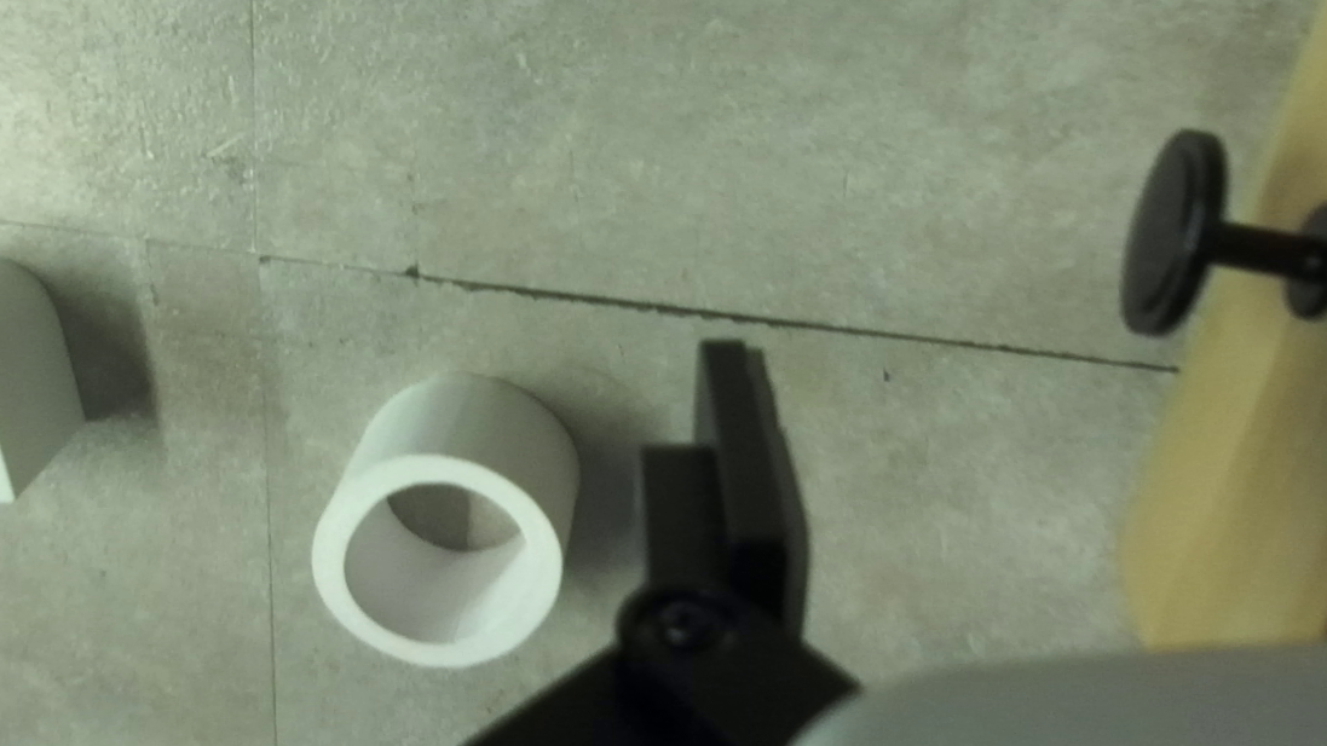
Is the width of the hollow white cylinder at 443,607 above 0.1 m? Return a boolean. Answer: False
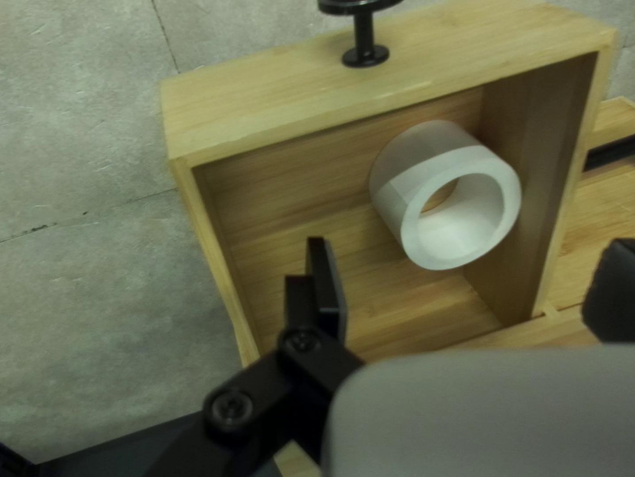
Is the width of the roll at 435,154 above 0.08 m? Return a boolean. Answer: False
